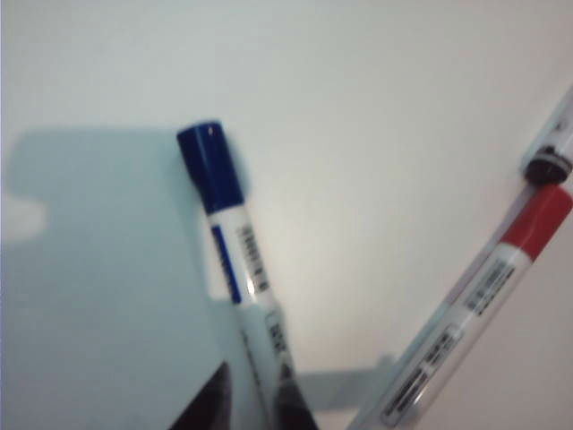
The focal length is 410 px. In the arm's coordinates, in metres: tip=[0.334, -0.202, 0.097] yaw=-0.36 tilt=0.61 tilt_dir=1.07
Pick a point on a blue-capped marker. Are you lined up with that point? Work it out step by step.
Blue-capped marker: pixel (203, 147)
Where the gripper would land if lowered vertically: (253, 335)
Offset right in the image: about -0.020 m
Offset up in the image: about 0.066 m
Image right, in the arm's axes = (cos(yaw), sin(yaw)) = (cos(-0.36), sin(-0.36)) = (0.936, -0.352)
Image up, in the arm's axes = (-sin(yaw), cos(yaw)) = (0.352, 0.936)
Move = offset right * image right + offset up * image up = -0.020 * (0.936, -0.352) + 0.066 * (0.352, 0.936) = (0.005, 0.069) m
Goal = tip + move = (0.334, -0.202) + (0.005, 0.069) = (0.339, -0.133) m
Distance to move = sqrt(0.005^2 + 0.069^2) = 0.069 m
Lined up (within 0.02 m)? 0.069 >= 0.02, so no
